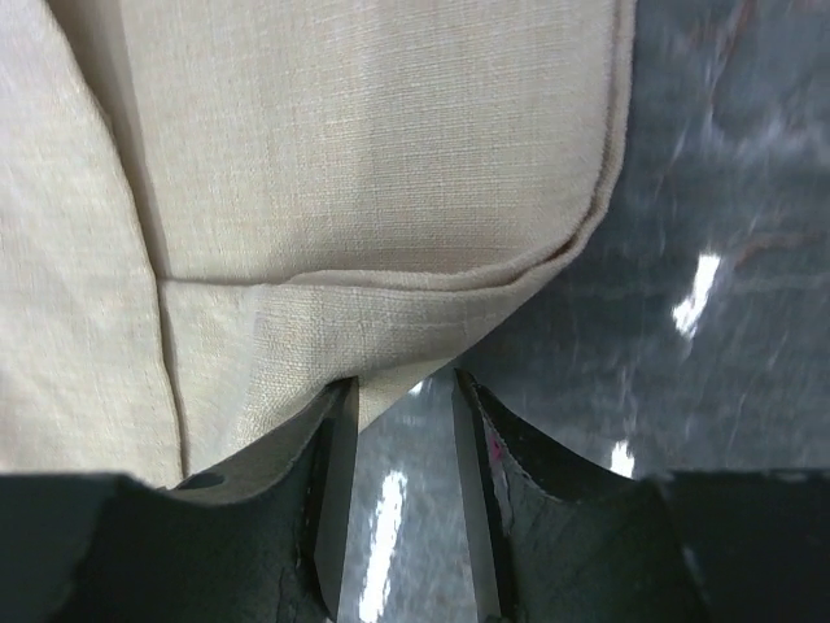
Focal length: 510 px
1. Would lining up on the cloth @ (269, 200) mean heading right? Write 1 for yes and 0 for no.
0
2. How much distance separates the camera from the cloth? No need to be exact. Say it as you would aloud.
One hundred fifty-five millimetres
